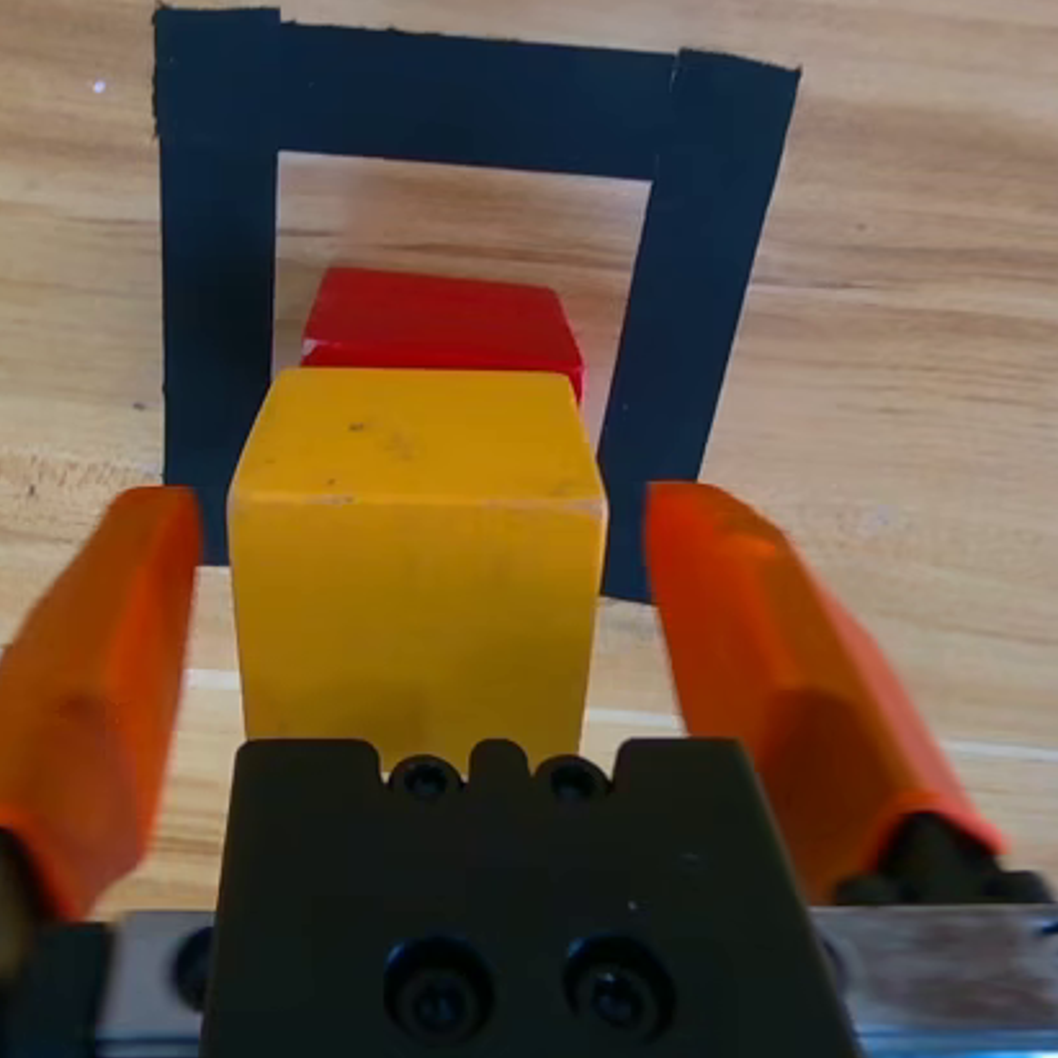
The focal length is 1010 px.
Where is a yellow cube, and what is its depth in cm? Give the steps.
Location: (415, 508)
Endpoints: (232, 567), (601, 567)
Size in the image = 601 - 232 = 369 px
Actual size: about 4.2 cm
Distance = focal length * actual size / size in the image = 1010 * 4.2 / 369 = 11.5 cm
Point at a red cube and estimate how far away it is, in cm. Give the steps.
Location: (379, 320)
Endpoints: (312, 311), (575, 345)
Size in the image = sqrt((575 - 312)^2 + (345 - 311)^2) = 265 px
Actual size: about 4.0 cm
Distance = focal length * actual size / size in the image = 1010 * 4.0 / 265 = 15.2 cm
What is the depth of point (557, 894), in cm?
7.1
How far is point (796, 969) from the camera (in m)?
0.066
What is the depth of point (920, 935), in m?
0.077
